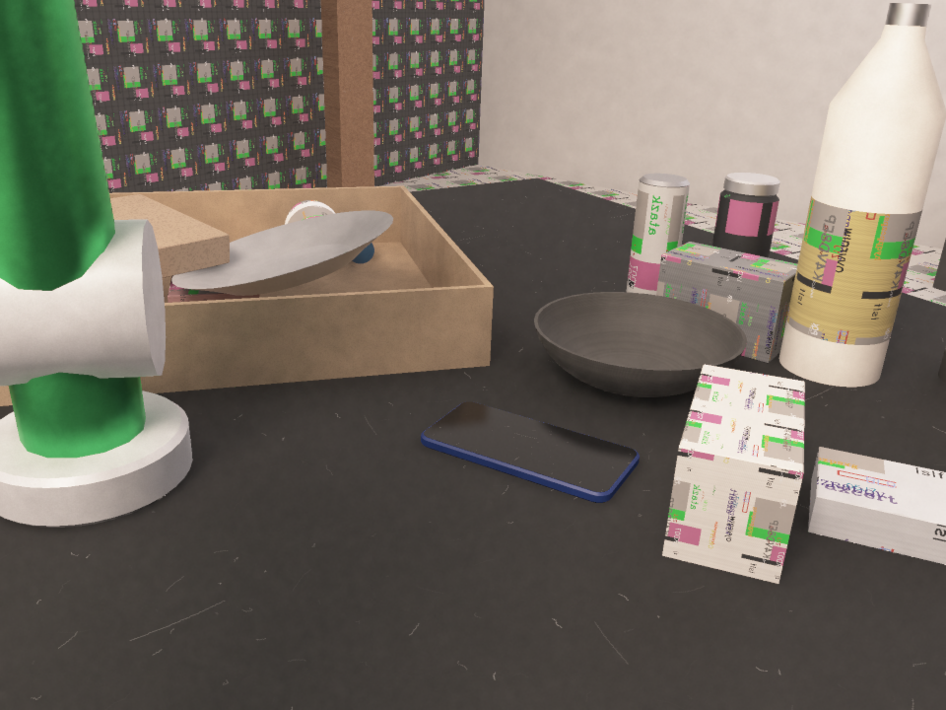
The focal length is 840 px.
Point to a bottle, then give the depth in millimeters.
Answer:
(865, 208), 677 millimeters

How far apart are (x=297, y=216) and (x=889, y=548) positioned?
0.699 meters

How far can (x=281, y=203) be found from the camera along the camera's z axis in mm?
1034

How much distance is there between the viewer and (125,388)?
527mm

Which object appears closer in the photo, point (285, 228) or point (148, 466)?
point (148, 466)

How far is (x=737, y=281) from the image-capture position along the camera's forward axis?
0.771 m

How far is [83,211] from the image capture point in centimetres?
45.9

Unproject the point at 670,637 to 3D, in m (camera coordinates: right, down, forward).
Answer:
(0.104, 0.149, 0.441)

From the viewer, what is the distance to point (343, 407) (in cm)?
66.7

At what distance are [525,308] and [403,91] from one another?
3.518 m

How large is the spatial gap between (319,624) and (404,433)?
0.692 feet

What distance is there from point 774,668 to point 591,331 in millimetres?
410

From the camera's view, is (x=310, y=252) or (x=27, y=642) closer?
(x=27, y=642)

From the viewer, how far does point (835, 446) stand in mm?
637

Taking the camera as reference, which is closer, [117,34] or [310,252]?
[310,252]

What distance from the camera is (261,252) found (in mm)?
878

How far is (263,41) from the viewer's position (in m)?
3.420

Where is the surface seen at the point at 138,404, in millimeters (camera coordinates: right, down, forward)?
(-218, 32, 543)
